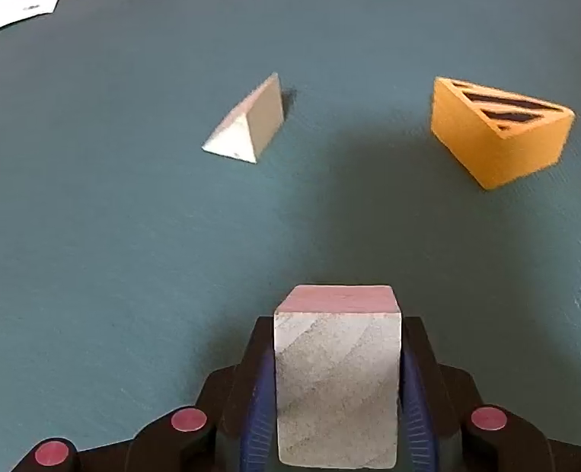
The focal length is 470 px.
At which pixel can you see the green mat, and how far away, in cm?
(36, 282), 17.4 cm

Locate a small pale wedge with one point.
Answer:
[247, 128]

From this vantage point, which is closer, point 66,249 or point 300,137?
point 66,249

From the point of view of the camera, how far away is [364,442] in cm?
10.6

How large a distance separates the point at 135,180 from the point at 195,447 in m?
0.152

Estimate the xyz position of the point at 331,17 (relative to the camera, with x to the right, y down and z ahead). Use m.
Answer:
(0.024, -0.141, 0.280)

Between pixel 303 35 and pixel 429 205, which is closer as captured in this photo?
pixel 429 205

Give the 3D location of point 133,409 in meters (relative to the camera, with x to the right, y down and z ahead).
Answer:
(-0.052, 0.056, 0.139)

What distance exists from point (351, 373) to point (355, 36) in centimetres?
21.9

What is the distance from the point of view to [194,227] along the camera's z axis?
18.2 cm

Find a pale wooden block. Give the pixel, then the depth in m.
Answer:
[339, 377], 0.106 m

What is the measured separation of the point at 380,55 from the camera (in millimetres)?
246

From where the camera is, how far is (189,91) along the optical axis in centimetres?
24.3

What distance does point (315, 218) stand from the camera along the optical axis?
7.01 inches

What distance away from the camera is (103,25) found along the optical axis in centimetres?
31.9

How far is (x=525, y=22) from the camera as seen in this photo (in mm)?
262

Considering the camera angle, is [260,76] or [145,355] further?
[260,76]

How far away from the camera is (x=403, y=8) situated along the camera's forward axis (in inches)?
11.06

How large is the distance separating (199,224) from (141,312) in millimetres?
42

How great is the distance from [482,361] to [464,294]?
0.083 ft
